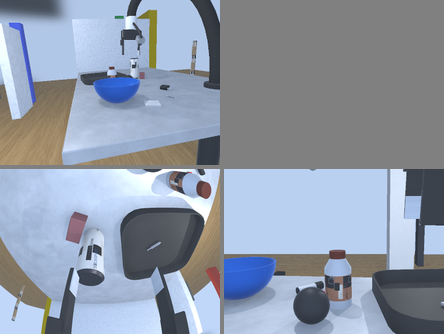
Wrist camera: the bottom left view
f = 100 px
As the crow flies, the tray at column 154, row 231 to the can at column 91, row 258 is 19.2 cm.
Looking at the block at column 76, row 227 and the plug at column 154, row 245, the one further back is the plug.
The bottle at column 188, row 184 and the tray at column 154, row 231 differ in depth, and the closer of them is the bottle.
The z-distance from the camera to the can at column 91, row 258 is 16.8 cm.
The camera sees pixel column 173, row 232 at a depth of 26.3 cm.
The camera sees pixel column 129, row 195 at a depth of 19.6 cm.
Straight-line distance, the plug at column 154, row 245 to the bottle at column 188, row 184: 20.4 cm.
